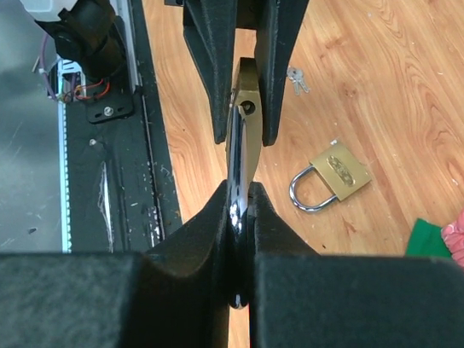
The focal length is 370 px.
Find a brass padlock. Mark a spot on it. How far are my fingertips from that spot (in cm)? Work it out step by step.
Where the fingertips would meet: at (243, 191), depth ≈ 14.9 cm
Brass padlock: at (340, 170), depth ≈ 47.0 cm
Ahead = object depth - fingertip depth = 47.0 - 14.9 = 32.1 cm
Right of the fingertips ≈ 11.1 cm
Down from the fingertips ≈ 1.5 cm
Straight-line distance = √(ahead² + right² + down²) = √(32.1² + 11.1² + 1.5²) = 34.0 cm
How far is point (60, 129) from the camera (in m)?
0.549
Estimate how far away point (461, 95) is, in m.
0.514
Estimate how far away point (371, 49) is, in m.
0.559
